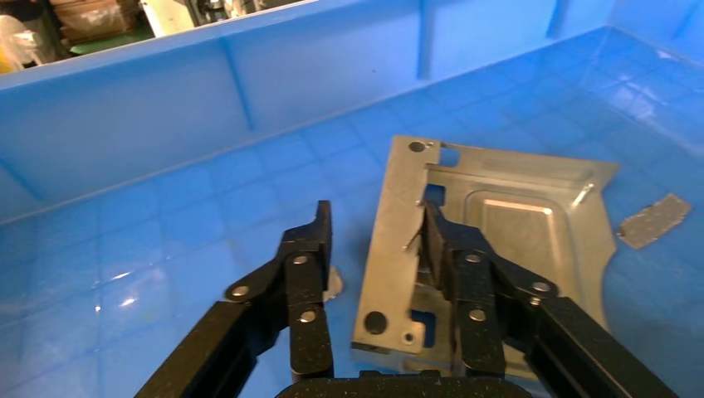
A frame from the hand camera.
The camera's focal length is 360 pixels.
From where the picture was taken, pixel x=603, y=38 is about 0.26 meters away.
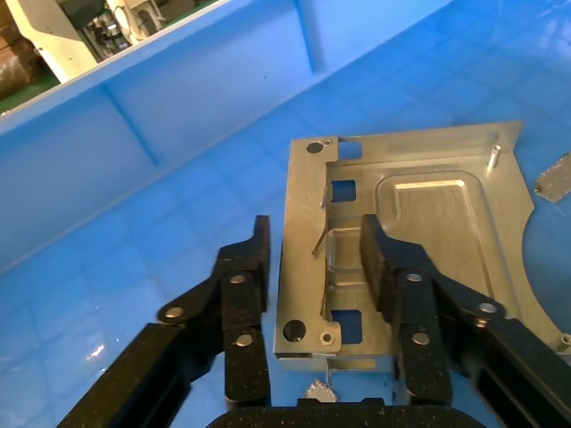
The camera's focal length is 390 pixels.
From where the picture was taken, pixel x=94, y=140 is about 0.19 meters away.
